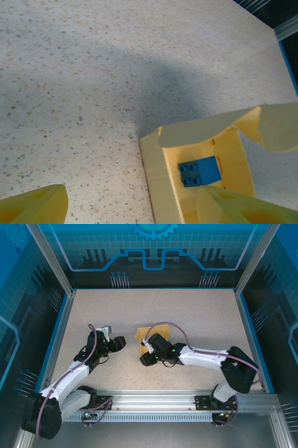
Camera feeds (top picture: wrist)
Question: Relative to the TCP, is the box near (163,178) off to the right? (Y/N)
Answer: Y

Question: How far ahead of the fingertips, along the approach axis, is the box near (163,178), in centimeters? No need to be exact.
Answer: 10 centimeters

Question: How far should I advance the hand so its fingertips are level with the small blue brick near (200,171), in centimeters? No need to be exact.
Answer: 13 centimeters

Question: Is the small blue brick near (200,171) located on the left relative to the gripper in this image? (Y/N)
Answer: N

